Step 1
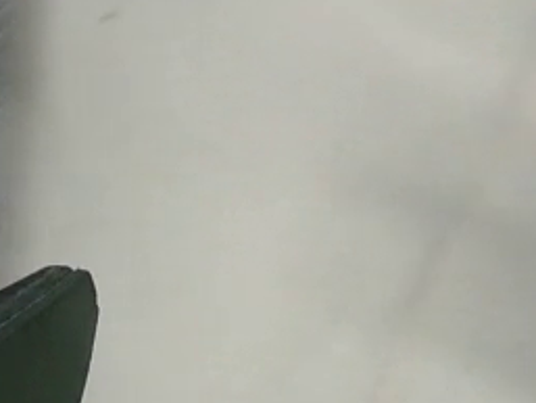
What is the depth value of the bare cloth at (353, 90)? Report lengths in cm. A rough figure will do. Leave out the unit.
28
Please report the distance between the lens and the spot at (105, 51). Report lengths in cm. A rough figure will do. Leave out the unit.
32
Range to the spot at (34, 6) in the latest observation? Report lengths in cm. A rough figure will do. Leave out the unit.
33
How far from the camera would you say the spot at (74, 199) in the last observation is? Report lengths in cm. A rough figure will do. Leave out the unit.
34
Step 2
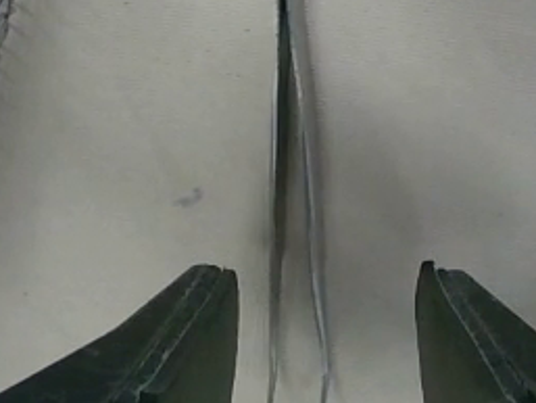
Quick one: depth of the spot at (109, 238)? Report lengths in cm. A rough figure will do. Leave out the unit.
18
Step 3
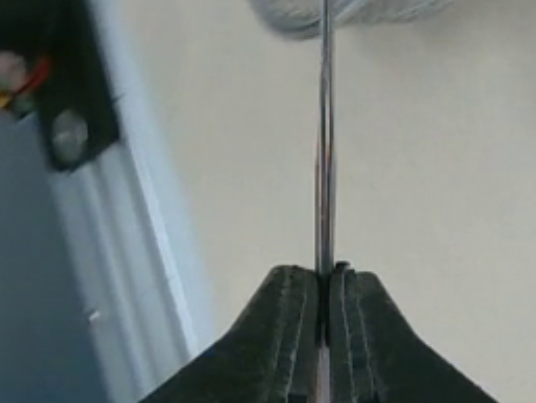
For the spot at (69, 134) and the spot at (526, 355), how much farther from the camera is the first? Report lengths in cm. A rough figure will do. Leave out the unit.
20
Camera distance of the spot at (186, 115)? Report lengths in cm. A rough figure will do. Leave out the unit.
42
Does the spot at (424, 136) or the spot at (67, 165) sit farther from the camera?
spot at (67, 165)
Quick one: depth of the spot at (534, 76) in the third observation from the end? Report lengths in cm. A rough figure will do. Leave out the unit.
25
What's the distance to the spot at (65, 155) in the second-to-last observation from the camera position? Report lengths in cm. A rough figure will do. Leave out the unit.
17
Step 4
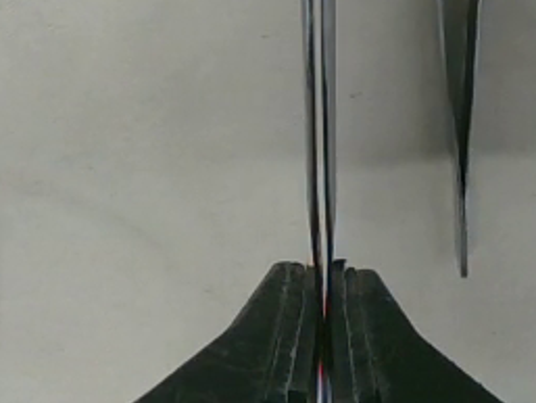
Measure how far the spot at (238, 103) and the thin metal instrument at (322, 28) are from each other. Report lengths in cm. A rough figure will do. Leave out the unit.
2
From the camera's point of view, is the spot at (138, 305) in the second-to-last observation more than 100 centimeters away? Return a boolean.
False
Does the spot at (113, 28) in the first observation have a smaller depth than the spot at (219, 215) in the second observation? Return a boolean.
False
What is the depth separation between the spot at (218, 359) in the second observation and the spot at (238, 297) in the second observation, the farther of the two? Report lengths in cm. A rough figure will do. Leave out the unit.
4
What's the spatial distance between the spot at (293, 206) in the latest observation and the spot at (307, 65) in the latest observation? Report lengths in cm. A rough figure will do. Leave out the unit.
3
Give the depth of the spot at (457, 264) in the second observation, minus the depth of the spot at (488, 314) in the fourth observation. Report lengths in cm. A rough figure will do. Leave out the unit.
-3
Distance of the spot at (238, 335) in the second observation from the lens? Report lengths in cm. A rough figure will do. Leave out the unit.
18
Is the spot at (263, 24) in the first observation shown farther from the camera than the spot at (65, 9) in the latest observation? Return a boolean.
True
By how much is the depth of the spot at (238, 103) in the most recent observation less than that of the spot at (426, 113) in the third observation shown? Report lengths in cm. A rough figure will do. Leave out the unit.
15
